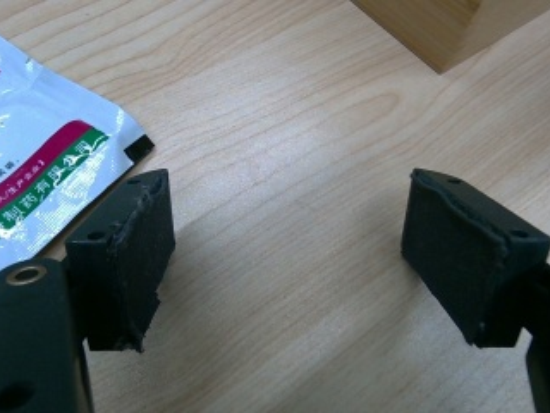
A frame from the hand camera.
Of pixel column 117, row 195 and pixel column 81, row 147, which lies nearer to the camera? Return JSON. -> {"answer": "pixel column 117, row 195"}
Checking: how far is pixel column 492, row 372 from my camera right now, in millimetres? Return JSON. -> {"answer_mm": 93}
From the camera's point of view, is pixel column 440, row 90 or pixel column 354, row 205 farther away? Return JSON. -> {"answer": "pixel column 440, row 90"}
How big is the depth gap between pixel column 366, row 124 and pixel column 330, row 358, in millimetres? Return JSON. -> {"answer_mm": 31}
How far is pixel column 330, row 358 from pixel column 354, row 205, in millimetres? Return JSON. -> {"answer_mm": 43}
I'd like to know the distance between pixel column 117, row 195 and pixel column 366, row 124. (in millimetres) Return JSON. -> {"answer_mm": 82}
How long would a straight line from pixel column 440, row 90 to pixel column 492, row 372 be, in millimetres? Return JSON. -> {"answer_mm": 90}
